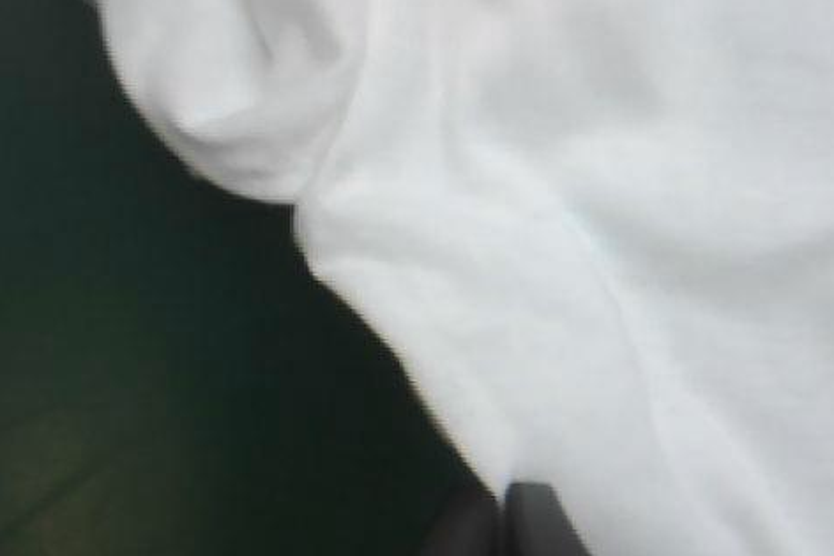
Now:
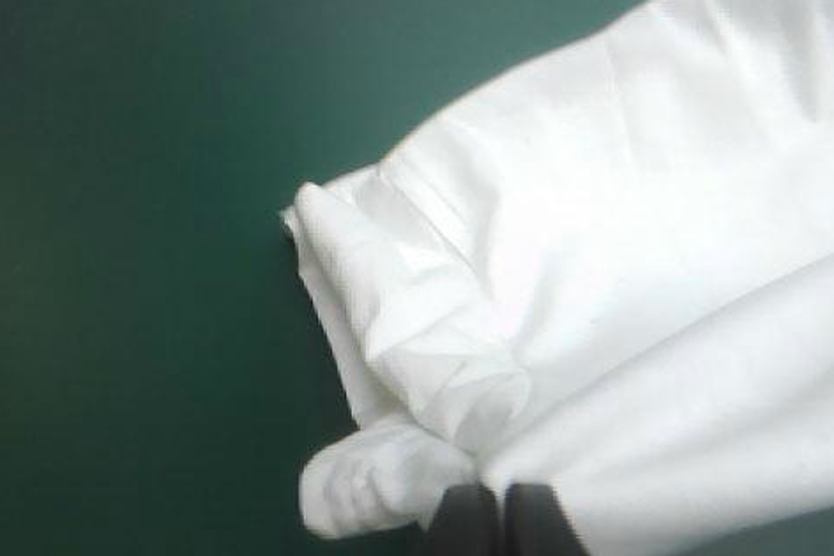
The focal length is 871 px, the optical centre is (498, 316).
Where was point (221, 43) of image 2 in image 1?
out of view
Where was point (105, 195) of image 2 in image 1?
out of view
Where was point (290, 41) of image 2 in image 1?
out of view
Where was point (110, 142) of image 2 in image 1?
out of view
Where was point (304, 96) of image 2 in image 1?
out of view
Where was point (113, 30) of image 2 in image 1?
out of view
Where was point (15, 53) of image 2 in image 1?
out of view
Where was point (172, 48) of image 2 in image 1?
out of view
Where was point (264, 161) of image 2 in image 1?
out of view
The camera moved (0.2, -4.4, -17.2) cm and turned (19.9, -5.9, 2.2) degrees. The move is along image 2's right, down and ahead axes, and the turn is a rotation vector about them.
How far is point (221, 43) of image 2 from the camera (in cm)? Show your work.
Same point in image 1: out of view, so can't triangulate
Depth: about 36.8 cm
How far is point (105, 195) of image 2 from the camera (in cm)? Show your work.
Same point in image 1: out of view, so can't triangulate
Depth: about 35.1 cm
